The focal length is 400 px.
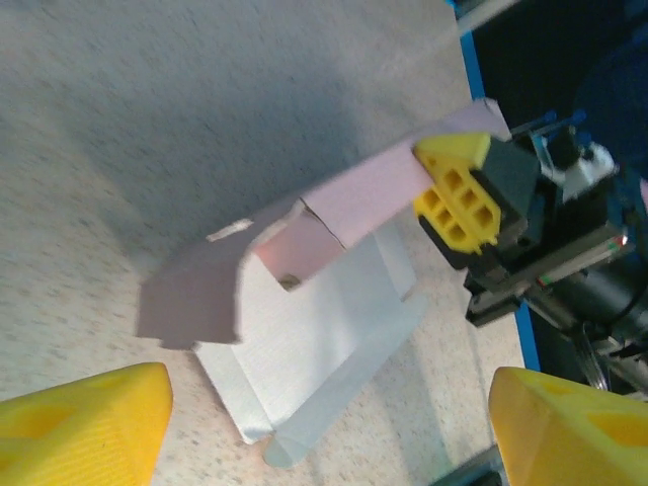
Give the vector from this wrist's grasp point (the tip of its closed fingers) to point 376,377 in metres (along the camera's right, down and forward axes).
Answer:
(0.050, 0.097, 0.292)

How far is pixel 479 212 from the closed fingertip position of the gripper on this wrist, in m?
0.140

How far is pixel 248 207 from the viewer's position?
1.087 feet

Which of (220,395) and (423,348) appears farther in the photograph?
(423,348)

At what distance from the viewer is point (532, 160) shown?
212mm

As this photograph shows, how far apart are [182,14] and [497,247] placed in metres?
0.312

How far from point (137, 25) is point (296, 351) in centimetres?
28.7

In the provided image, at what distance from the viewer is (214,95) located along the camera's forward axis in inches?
13.08

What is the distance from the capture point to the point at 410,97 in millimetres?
542

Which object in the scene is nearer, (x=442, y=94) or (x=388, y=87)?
(x=388, y=87)

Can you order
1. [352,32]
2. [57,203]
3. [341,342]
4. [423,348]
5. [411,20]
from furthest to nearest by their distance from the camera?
1. [411,20]
2. [352,32]
3. [423,348]
4. [341,342]
5. [57,203]

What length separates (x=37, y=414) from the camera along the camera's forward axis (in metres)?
0.071

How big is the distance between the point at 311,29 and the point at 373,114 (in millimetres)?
117

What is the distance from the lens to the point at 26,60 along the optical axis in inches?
9.69

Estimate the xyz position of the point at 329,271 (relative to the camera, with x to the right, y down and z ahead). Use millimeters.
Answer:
(5, 28, 374)

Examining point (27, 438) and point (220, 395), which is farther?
point (220, 395)

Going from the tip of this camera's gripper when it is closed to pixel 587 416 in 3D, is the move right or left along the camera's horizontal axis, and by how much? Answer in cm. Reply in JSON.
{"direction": "right", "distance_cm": 4.4}

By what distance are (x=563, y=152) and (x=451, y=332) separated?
29.0cm

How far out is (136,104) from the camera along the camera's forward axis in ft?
0.939

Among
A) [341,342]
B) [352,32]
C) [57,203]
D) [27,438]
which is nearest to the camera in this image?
[27,438]

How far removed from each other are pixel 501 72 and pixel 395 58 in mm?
304

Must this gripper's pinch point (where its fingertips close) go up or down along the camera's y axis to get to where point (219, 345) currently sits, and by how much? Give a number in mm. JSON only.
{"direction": "down", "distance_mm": 42}

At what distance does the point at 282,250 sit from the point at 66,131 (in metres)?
0.196

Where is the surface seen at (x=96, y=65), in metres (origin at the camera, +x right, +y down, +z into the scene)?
(-0.159, -0.124, 0.274)

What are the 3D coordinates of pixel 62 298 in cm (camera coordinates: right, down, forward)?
(-15.5, 3.3, 23.1)

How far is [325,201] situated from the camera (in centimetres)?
16.5

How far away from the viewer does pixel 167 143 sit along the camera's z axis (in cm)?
29.6
